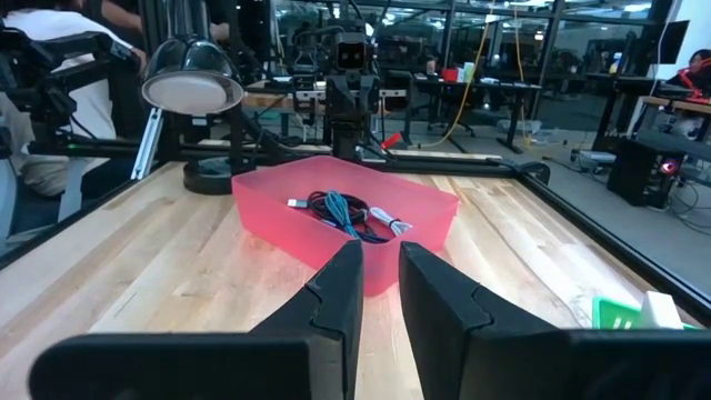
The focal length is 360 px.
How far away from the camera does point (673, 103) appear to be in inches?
112.33

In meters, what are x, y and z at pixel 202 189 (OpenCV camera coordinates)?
(-0.244, -0.016, 0.592)

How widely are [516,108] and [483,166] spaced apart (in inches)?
147.54

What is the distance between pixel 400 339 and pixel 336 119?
359 mm

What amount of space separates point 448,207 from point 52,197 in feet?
4.683

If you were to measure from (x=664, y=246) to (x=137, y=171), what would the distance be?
2866mm

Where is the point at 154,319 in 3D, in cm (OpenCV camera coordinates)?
(-17.8, 10.9, 32.5)

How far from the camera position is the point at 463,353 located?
6.4 cm

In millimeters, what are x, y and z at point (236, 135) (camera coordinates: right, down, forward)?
(-205, -113, 640)

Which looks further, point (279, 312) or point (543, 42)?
point (543, 42)

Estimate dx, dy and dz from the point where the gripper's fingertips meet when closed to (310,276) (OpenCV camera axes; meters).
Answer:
(-0.057, 0.067, 0.293)

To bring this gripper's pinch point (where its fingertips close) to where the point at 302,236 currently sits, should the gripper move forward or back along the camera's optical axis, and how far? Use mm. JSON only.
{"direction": "forward", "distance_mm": 297}

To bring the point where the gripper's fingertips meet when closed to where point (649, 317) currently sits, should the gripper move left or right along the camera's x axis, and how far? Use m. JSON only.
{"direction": "right", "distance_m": 0.196}

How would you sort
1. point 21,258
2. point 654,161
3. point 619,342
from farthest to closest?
point 654,161 → point 21,258 → point 619,342

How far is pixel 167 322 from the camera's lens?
32.1cm

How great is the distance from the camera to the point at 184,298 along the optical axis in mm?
353

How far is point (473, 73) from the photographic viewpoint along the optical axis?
12.181ft

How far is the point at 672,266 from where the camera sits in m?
2.024

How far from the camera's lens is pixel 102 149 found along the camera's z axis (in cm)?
73.5

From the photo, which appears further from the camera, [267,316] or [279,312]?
[267,316]

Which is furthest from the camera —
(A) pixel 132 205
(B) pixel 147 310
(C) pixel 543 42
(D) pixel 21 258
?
(C) pixel 543 42

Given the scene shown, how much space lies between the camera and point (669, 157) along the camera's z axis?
2747 millimetres

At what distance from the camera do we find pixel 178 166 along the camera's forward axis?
0.718m

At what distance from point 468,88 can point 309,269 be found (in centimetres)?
383.0

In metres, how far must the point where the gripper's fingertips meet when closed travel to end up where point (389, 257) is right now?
0.254

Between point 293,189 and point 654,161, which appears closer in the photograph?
point 293,189

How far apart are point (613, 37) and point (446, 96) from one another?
179.2cm
